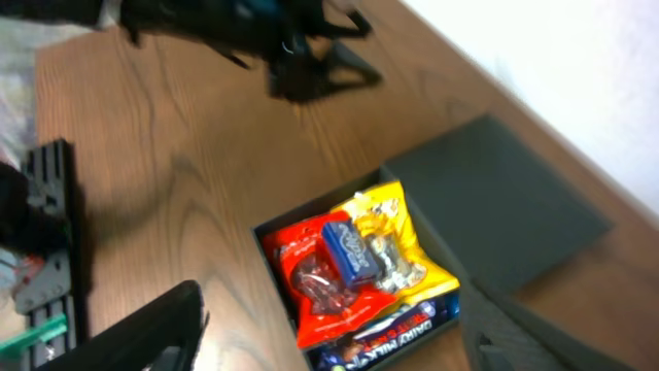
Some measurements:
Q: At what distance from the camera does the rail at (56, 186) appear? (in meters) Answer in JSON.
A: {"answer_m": 0.518}
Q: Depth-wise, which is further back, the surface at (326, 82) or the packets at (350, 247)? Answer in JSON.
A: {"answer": "packets at (350, 247)"}
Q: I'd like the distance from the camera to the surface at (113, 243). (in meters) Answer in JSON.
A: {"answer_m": 0.490}
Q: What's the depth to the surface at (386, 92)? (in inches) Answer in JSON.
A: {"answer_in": 23.8}
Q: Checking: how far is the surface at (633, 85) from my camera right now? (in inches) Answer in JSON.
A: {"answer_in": 17.2}
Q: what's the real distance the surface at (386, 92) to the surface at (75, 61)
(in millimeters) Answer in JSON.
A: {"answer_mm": 684}
